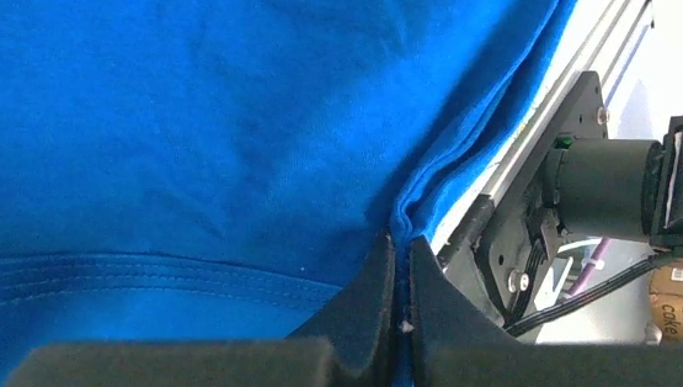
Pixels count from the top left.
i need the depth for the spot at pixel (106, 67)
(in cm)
About 12.8 centimetres
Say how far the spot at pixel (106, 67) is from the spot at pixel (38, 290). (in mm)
About 51 millimetres
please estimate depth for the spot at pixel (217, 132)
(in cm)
About 14.6 centimetres
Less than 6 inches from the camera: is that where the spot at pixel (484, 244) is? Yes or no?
No
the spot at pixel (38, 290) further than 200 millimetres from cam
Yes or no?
No
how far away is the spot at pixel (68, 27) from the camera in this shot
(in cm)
About 12.2 centimetres
